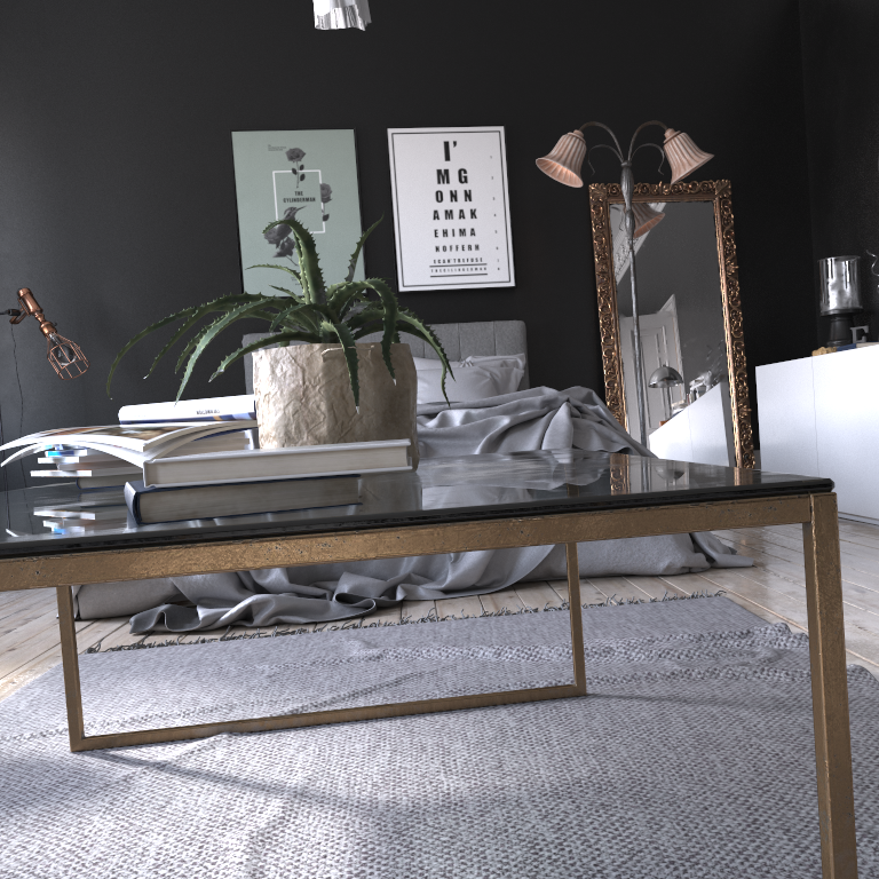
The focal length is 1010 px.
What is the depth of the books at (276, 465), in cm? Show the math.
Opposite edges: (142, 473), (409, 455)
True size: about 26.6 cm
Apparent size = sqrt((409 - 142)^2 + (473 - 455)^2) = 268 px
Distance from the camera = focal length * true size / apparent size = 1010 * 26.6 / 268 = 100.2 cm
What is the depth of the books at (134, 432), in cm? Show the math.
Opposite edges: (1, 450), (256, 422)
True size: about 42.4 cm
Apparent size = sqrt((256 - 1)^2 + (450 - 422)^2) = 257 px
Distance from the camera = focal length * true size / apparent size = 1010 * 42.4 / 257 = 166.6 cm
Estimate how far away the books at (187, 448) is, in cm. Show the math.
Opposite edges: (48, 456), (250, 439)
True size: about 34.9 cm
Apparent size = sqrt((250 - 48)^2 + (456 - 439)^2) = 203 px
Distance from the camera = focal length * true size / apparent size = 1010 * 34.9 / 203 = 173.6 cm
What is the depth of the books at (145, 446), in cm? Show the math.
Opposite edges: (60, 444), (248, 434)
True size: about 32.4 cm
Apparent size = sqrt((248 - 60)^2 + (444 - 434)^2) = 188 px
Distance from the camera = focal length * true size / apparent size = 1010 * 32.4 / 188 = 174.1 cm
